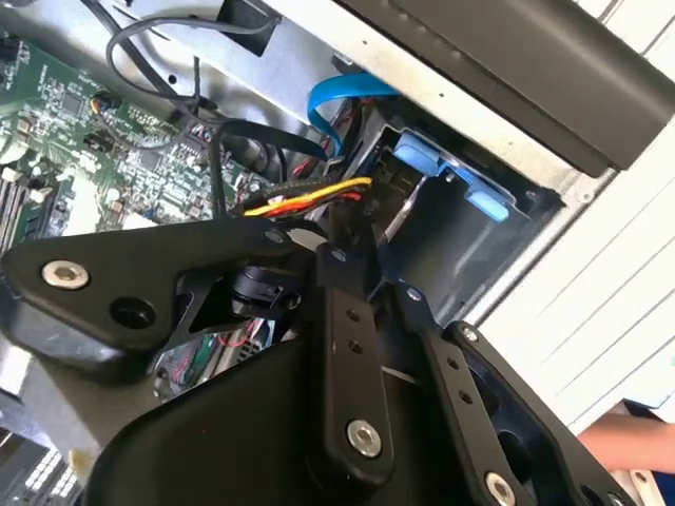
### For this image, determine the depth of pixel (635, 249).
0.338 meters

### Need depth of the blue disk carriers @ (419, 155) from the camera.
0.146 meters

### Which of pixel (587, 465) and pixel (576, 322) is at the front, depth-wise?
pixel (587, 465)

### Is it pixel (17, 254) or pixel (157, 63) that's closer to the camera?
pixel (17, 254)

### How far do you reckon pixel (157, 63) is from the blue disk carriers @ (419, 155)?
0.211 meters

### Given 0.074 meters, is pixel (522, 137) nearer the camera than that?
no

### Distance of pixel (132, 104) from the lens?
0.274 meters

